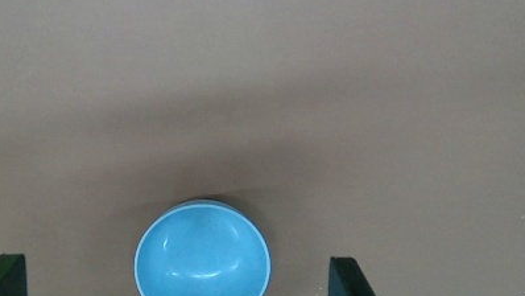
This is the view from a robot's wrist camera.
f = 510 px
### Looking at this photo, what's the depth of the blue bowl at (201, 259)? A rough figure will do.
54cm or so.

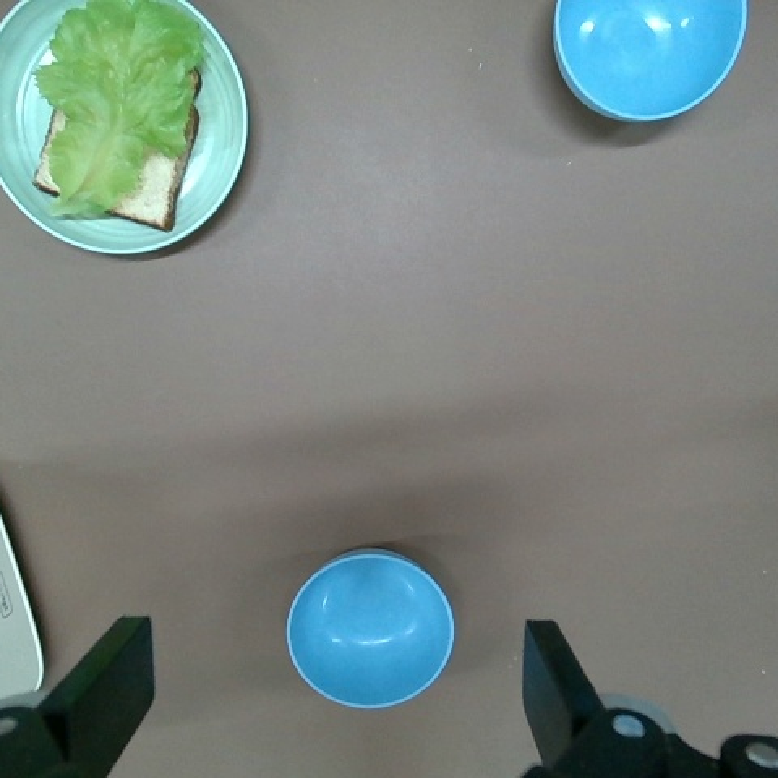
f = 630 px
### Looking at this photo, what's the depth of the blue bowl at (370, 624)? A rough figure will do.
54cm or so.

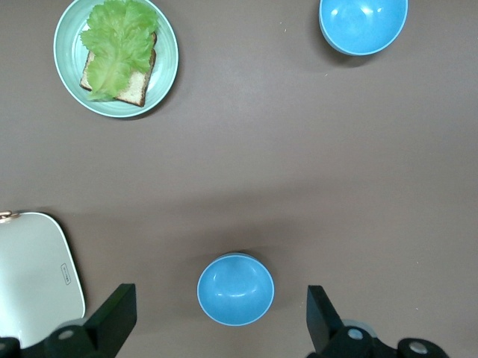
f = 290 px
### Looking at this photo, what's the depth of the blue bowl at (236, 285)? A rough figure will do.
54cm or so.

